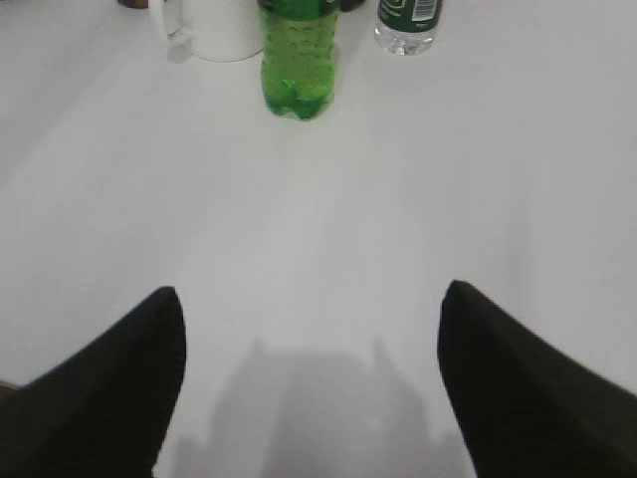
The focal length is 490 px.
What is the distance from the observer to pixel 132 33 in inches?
17.52

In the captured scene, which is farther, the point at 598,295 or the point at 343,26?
the point at 343,26

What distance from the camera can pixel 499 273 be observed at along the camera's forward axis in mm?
309

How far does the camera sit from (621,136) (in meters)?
0.384

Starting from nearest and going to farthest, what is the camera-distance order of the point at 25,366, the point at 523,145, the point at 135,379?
1. the point at 135,379
2. the point at 25,366
3. the point at 523,145

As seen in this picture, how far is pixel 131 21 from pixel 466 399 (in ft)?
1.519

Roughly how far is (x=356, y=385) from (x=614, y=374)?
5.65 inches

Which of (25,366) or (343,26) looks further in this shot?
(343,26)

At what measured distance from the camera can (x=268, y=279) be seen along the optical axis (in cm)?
30.1

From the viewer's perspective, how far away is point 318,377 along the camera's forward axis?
0.874 ft

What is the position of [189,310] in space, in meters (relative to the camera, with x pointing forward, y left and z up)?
(0.287, 0.077, -0.052)

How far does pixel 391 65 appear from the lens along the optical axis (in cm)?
43.0

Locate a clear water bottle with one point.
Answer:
(409,21)

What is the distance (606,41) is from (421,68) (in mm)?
185

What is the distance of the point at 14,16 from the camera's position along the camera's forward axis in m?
0.453

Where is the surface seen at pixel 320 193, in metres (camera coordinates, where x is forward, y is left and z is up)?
(0.343, 0.000, 0.019)

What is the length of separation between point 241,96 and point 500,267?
0.783 feet

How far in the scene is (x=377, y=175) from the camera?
0.354 m
